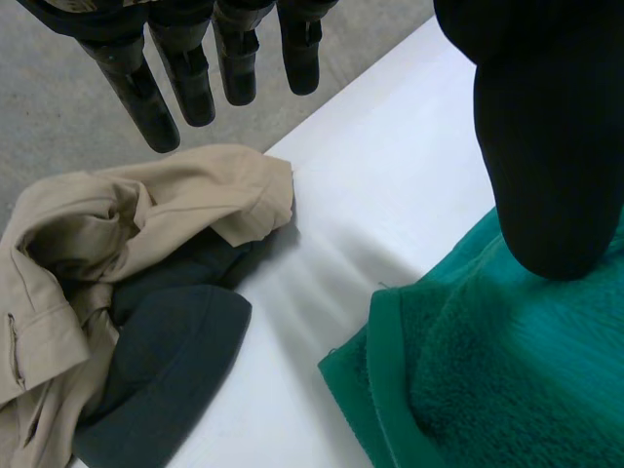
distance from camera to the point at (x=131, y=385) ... 26.7 centimetres
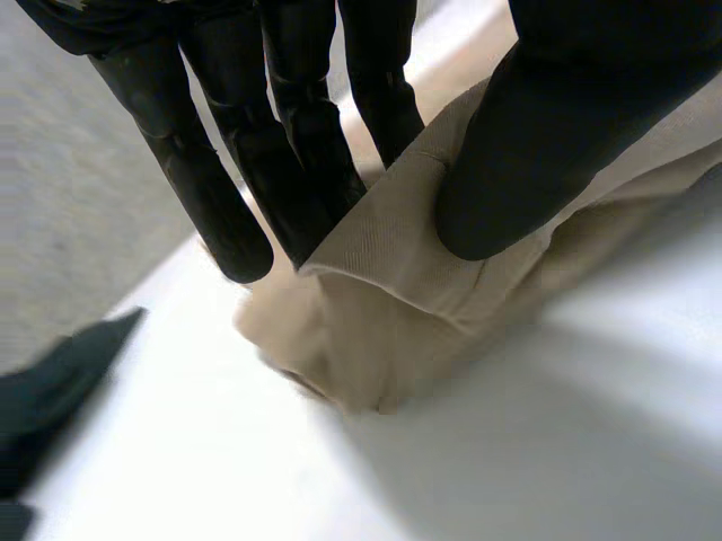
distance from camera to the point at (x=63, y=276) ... 55.6 centimetres
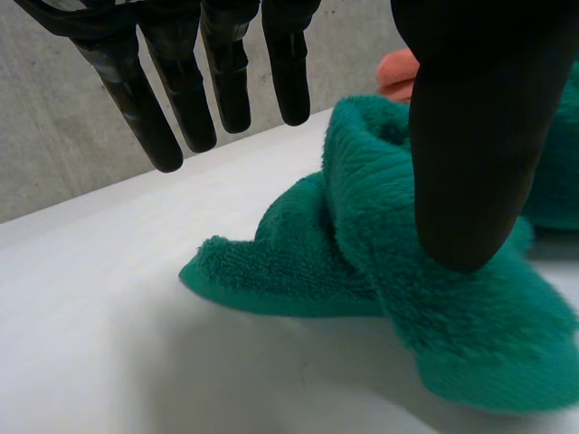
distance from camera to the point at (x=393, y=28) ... 96.1 centimetres
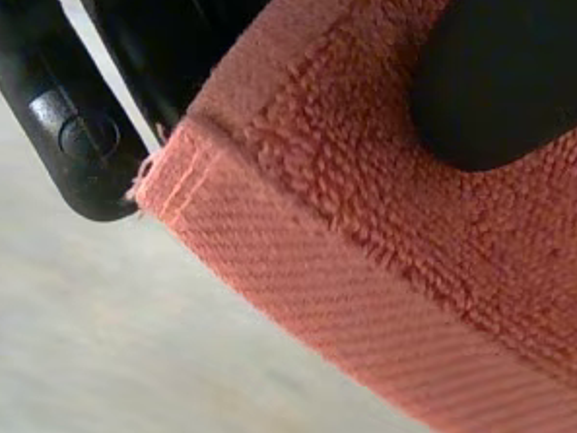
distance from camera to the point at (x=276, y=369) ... 62.9 centimetres
